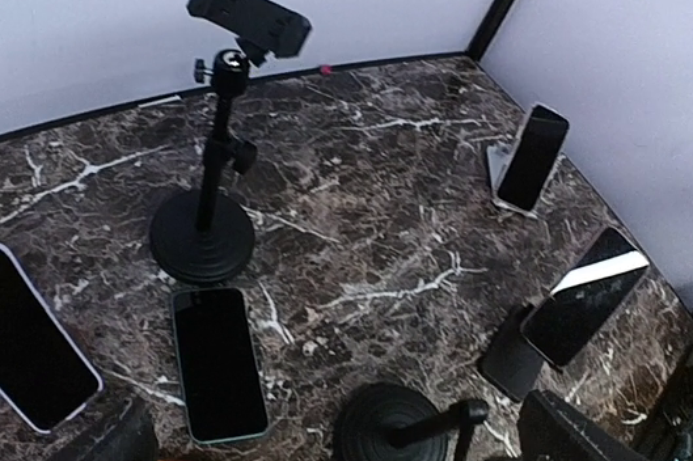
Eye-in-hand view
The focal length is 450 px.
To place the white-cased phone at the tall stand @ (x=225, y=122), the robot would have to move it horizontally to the right in the image.
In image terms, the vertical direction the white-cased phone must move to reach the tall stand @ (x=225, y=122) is up.
